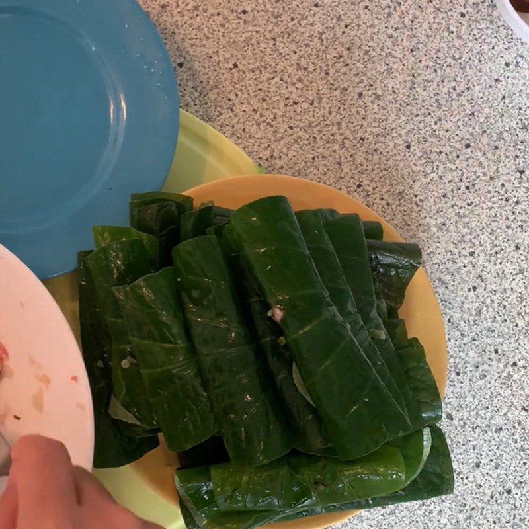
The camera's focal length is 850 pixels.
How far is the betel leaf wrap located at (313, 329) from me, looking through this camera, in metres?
The distance between the lens and the betel leaf wrap located at (313, 329) is 0.394 metres.

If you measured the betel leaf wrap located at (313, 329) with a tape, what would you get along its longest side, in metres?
Based on the photo, the length of the betel leaf wrap located at (313, 329) is estimated at 0.128 metres.

